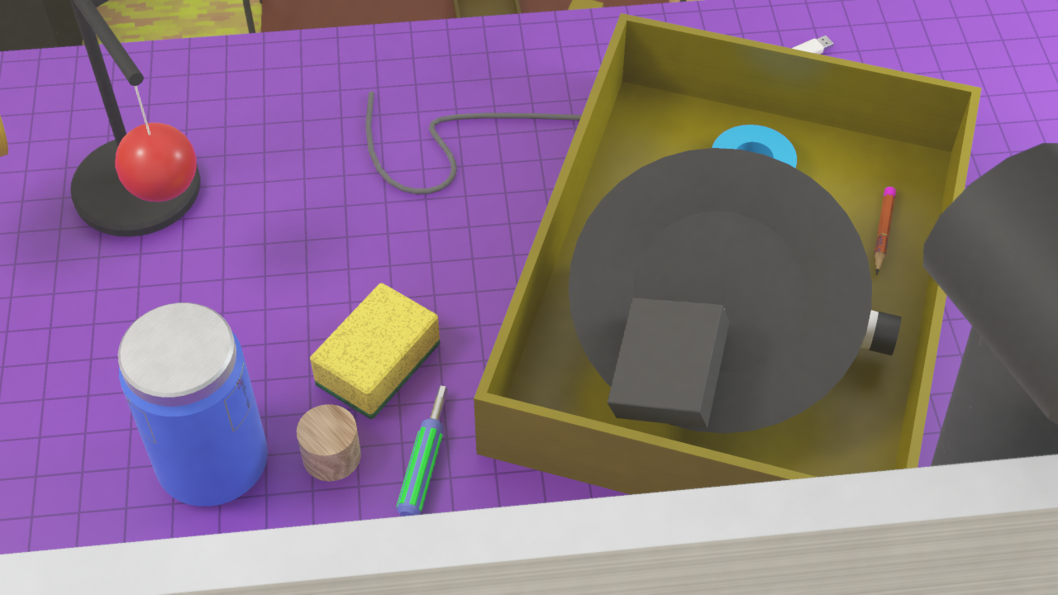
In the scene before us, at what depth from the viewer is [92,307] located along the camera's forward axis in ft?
3.859

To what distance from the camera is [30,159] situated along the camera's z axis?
49.87 inches

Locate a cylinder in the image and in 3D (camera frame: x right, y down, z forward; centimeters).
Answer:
[329, 442], at (-14.0, 10.2, 106.2)

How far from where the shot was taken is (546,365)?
1.141 metres

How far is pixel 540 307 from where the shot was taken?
1.174 meters

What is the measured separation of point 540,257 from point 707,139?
236mm

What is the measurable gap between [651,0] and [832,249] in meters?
1.677

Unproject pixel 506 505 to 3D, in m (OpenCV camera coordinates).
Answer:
(-0.016, 0.148, 1.074)

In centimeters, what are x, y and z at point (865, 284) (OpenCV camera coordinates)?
(24.1, -0.9, 108.2)

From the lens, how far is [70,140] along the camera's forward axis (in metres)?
1.280

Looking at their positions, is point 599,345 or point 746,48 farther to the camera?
point 746,48

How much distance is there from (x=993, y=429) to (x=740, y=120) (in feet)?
2.466

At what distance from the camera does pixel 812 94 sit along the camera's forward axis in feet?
4.151

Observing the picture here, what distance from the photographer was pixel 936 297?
1.091 meters

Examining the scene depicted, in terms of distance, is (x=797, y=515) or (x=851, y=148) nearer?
(x=797, y=515)

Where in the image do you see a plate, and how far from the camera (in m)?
[734,260], 1.105 m

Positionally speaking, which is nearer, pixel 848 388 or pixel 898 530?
pixel 898 530

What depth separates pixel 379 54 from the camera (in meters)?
1.342

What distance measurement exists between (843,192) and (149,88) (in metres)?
0.602
